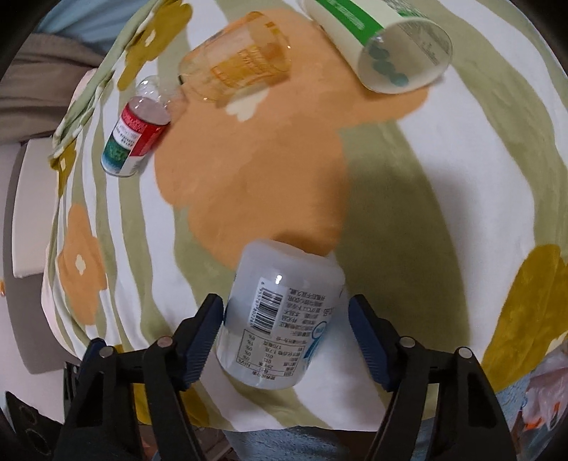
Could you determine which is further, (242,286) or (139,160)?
(139,160)

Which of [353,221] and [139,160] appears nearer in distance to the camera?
[353,221]

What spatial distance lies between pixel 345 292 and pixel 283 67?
168 mm

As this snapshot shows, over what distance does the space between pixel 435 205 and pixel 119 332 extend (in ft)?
1.49

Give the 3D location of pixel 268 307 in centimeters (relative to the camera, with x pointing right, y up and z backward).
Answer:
(-0.7, -3.0, -9.7)

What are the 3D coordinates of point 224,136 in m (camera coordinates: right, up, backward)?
(-0.051, 0.089, -0.164)

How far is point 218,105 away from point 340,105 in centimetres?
11.8

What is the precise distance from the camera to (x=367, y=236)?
12.2 centimetres

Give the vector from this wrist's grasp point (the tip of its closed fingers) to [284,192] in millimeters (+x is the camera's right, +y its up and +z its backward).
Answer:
(-1, 70, -13)

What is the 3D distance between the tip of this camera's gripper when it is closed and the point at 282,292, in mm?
37

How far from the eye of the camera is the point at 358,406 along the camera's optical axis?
0.417 feet

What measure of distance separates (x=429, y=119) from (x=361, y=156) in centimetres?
5.3

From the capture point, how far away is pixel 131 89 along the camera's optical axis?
10.00 inches

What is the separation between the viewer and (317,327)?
0.10m

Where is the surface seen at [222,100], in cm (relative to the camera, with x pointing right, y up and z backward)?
(-5.8, 13.2, -16.7)

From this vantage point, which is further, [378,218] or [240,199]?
[240,199]

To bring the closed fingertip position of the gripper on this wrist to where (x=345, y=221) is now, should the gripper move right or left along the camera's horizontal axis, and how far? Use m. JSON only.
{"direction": "right", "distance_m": 0.036}

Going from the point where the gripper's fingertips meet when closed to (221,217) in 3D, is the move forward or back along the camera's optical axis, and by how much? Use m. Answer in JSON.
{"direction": "forward", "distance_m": 0.037}

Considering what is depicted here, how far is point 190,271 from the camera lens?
0.618 feet

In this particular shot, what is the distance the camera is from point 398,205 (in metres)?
0.11

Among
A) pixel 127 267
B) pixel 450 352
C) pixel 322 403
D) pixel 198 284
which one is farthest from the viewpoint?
pixel 127 267

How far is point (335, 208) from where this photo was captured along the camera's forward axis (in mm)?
129

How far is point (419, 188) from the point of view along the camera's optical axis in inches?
4.03

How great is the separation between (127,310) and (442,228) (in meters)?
0.39

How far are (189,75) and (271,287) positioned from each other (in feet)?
0.54

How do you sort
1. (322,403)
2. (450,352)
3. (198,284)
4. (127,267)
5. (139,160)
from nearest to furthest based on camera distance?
1. (450,352)
2. (322,403)
3. (198,284)
4. (139,160)
5. (127,267)

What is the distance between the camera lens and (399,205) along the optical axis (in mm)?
109
